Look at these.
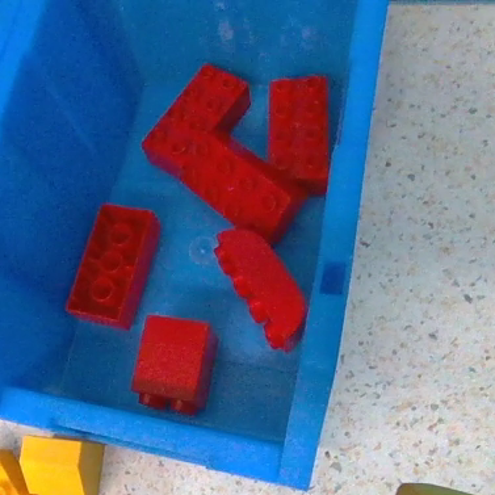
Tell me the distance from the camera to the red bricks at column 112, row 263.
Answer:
Approximately 0.281 m.
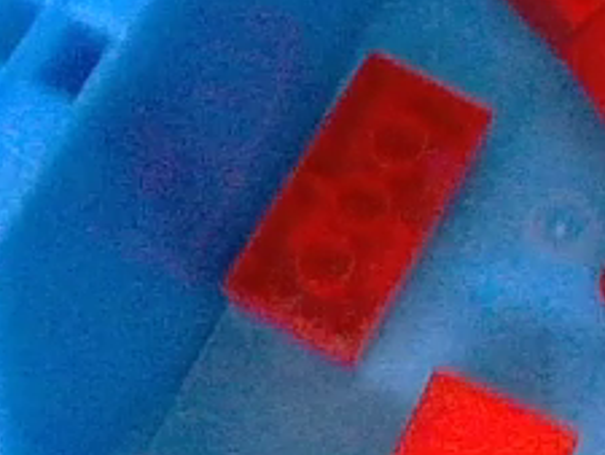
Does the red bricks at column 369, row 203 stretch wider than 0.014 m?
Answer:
Yes
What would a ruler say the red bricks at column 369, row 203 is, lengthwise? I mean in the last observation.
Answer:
around 0.064 m
